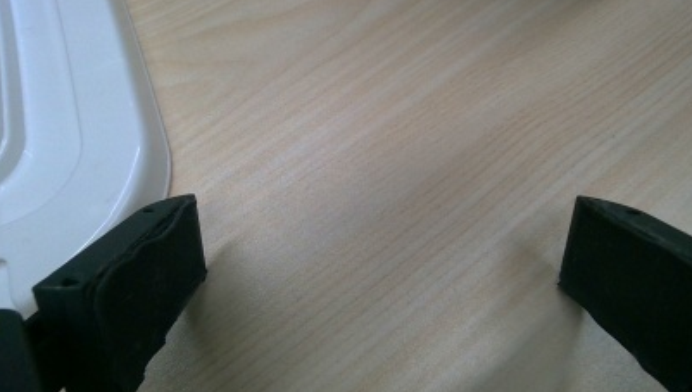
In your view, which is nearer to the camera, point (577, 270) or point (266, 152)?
point (577, 270)

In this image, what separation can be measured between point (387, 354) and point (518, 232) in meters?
0.050

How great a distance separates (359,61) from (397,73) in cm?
1.4

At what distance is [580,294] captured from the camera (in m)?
0.087

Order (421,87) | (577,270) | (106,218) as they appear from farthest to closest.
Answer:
(421,87) → (106,218) → (577,270)

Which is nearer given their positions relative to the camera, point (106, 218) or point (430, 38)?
point (106, 218)

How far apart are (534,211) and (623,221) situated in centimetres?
4.1

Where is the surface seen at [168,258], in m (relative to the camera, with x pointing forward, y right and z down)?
(0.074, -0.035, 0.012)

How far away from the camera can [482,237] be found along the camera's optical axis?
0.344ft

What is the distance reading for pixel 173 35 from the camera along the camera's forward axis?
5.49 inches

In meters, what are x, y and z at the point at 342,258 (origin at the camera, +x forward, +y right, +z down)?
(0.103, -0.001, 0.017)

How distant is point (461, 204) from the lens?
10.9 centimetres

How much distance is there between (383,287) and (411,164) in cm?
3.8

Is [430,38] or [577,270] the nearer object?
[577,270]

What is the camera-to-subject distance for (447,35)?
0.137 metres

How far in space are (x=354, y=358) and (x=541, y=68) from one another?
0.374ft

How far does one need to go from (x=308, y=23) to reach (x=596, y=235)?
0.118m

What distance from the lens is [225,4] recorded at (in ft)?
0.478

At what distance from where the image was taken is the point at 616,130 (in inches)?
4.68

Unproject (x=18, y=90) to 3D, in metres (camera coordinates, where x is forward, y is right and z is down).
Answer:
(0.124, -0.109, -0.035)

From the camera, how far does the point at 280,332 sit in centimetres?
9.6

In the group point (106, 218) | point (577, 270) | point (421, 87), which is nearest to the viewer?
point (577, 270)

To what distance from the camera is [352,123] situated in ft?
0.399
